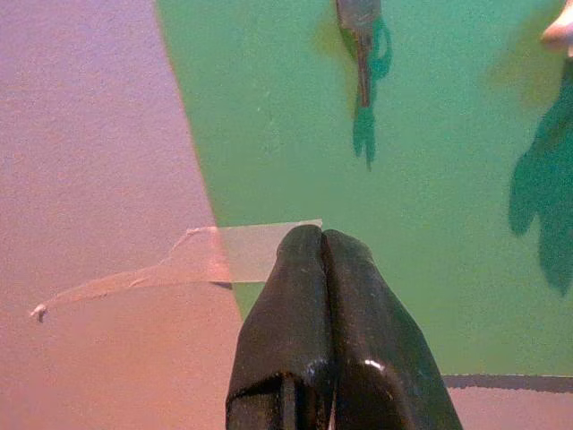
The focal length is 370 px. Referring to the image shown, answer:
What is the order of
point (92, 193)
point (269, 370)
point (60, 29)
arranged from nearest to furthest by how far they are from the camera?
point (269, 370) < point (60, 29) < point (92, 193)

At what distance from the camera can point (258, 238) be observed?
0.720 ft

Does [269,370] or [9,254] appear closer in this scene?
[269,370]

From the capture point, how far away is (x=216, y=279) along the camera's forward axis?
23.9cm

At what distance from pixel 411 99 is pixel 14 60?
7.71 inches

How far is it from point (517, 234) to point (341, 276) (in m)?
0.176

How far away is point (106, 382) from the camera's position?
0.998 feet

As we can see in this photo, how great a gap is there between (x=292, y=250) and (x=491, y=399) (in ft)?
0.953

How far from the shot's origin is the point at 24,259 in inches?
9.58

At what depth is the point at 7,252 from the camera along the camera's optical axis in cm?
24.1

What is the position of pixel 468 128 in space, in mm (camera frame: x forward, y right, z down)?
(177, 87, -42)

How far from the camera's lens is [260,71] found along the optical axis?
6.73 inches

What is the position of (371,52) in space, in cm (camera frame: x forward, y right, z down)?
(16.2, 3.6, -7.2)

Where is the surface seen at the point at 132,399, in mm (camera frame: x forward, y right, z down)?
(314, -136, 160)

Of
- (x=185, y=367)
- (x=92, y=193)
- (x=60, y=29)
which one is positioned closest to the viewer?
(x=60, y=29)

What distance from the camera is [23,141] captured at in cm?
20.2

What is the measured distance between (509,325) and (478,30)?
0.184m

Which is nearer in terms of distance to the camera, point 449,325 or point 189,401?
point 449,325

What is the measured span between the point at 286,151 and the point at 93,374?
255 millimetres

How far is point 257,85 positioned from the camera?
17.4 cm

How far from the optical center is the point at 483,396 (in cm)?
28.2

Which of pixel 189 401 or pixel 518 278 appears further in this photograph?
pixel 189 401

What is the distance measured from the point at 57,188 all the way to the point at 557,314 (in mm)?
319
